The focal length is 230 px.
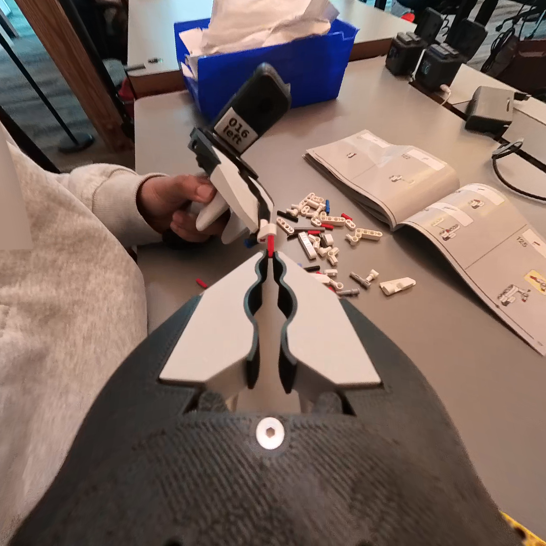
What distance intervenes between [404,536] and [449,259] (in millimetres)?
271

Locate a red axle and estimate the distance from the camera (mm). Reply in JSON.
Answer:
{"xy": [270, 244], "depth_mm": 154}

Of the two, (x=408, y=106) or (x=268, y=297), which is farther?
(x=408, y=106)

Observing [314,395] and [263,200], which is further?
[263,200]

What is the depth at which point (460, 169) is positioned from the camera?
1.154 feet

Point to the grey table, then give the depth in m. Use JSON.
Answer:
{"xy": [414, 340], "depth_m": 0.222}

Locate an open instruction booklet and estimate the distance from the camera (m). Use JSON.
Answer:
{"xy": [429, 211], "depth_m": 0.275}

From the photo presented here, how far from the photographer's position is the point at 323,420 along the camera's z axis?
5.2cm

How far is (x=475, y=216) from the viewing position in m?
0.27

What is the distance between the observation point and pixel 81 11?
139.8 centimetres

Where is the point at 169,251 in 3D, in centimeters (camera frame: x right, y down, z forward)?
(-12.7, -2.6, 28.5)

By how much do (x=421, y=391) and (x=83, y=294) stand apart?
238 mm

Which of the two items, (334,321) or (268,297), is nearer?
(334,321)

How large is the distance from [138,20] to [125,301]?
1010 millimetres

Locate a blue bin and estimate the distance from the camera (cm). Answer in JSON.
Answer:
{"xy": [294, 71], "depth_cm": 40.5}

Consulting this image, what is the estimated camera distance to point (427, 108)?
17.71 inches

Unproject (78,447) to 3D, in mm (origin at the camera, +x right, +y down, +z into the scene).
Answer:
(-43, 38, 51)

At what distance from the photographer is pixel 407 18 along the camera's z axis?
2.15 metres

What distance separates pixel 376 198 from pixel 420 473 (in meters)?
0.30

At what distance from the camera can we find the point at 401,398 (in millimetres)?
60

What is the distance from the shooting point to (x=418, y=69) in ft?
1.65
